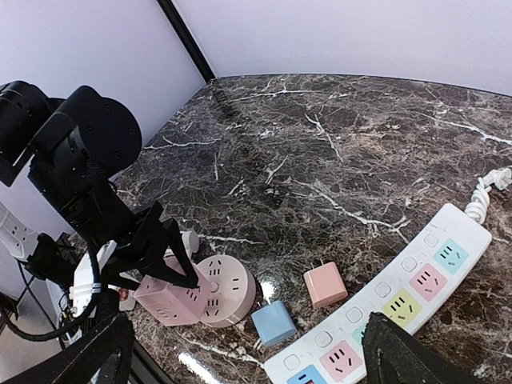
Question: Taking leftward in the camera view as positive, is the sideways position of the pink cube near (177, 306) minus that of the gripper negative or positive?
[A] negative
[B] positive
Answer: B

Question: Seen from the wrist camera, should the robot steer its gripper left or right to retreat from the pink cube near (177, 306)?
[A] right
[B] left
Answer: A

